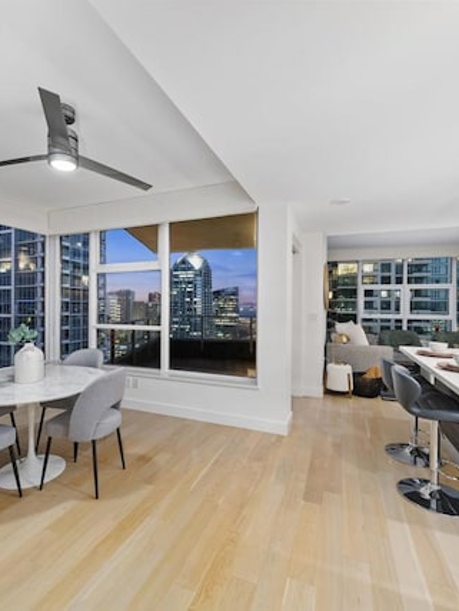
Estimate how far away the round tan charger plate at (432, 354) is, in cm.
304.9
